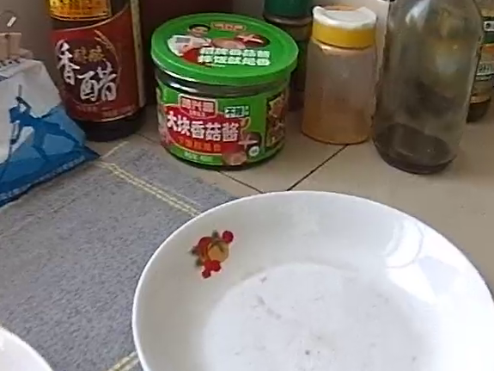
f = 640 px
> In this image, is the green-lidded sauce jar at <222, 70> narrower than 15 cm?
yes
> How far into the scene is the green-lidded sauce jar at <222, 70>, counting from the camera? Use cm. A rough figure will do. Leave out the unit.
41
